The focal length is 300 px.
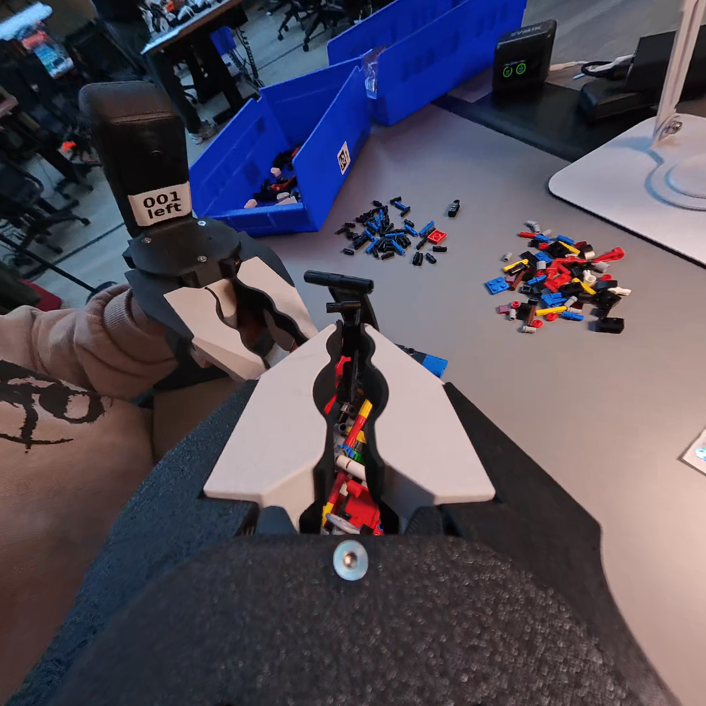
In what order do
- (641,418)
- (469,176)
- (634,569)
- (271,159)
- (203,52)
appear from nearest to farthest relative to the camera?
(634,569) < (641,418) < (469,176) < (271,159) < (203,52)

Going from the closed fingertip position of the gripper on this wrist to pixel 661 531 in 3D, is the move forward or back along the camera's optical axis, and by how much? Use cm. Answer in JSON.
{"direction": "forward", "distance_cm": 2.1}

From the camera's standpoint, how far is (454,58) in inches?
19.37

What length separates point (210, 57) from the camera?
2.456 m

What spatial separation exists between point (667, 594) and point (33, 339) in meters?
0.540

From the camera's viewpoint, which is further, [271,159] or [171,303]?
[271,159]

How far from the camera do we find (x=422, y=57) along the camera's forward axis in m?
0.469

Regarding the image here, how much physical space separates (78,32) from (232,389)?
195.54 inches

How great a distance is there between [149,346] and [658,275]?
1.531 ft

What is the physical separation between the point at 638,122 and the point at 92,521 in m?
0.677

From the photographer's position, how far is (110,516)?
0.237 metres

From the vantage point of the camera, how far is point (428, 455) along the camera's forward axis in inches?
2.83

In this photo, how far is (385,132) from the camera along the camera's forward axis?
1.734 ft

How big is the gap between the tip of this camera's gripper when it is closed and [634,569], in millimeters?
214

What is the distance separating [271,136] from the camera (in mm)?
574

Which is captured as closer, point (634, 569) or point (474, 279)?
point (634, 569)

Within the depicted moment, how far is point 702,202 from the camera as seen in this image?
262mm

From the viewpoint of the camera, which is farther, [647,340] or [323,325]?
[323,325]

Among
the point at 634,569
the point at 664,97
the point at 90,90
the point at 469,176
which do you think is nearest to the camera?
the point at 90,90

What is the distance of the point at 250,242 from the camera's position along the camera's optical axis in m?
0.229

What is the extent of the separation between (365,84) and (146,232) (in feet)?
1.691

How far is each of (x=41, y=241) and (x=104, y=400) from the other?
13.185 ft

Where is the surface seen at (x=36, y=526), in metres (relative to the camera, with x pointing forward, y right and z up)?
(0.197, -0.210, -0.116)

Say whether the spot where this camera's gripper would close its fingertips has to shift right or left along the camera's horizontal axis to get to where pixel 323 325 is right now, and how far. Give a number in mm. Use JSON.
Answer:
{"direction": "left", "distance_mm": 35}

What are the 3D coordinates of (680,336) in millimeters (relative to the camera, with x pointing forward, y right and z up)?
(222, 246, 13)

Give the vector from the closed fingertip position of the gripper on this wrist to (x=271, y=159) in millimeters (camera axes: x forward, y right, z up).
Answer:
(429, -159, 366)

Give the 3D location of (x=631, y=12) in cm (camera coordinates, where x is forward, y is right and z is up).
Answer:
(47.6, 44.7, 54.7)
